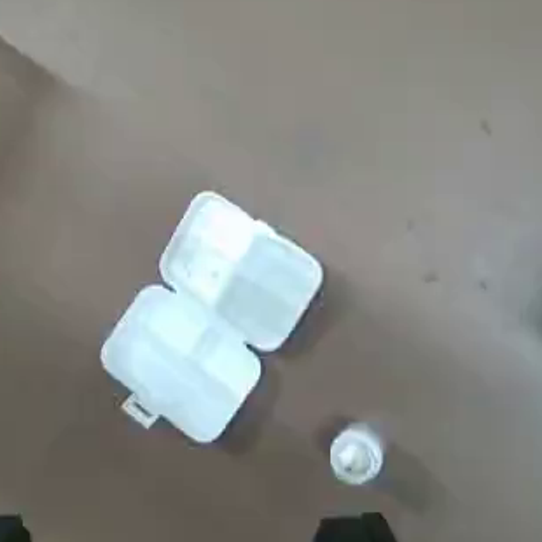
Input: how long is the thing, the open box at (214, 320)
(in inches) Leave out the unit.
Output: 6.4
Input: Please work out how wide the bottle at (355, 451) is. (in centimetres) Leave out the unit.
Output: 3.4
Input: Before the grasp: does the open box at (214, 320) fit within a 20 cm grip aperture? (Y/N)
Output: Y
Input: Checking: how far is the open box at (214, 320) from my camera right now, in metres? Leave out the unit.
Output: 0.485
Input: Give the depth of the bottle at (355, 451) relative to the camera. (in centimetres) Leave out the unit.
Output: 42.7
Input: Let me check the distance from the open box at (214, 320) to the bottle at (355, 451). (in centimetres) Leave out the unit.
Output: 13.5
